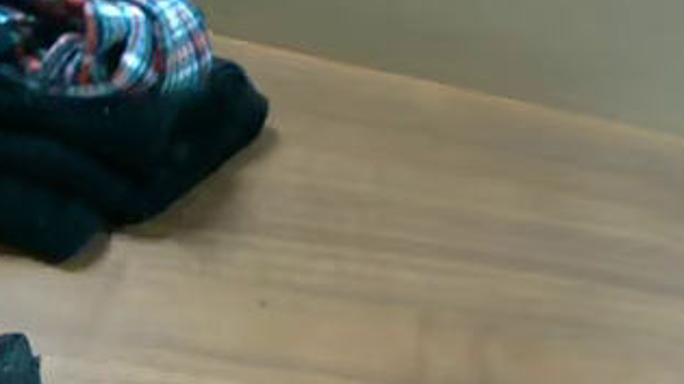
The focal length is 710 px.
**How far into the scene is pixel (611, 311), counting from the camera, in mm? No need to be exact. Digits only.**
440

**Camera distance of pixel (144, 343), in mm? No need to be exact. Digits only.**
351

**Pixel (142, 122) is how far from the camera, in mm? No need to be exact. Digits only.**
370

**Please identify which of pixel (150, 324) and pixel (181, 228) is nearest the camera.**
pixel (150, 324)

**I want to know how far pixel (64, 287) is from the camera. Use mm. No need to be exact. Digits only.**
366

**need distance pixel (64, 287) to pixel (187, 337)
Use mm. No need to be exact. Digits only.**
68

**Is the gap between the camera and pixel (187, 337) smaller than 200 mm? (Y/N)**
N

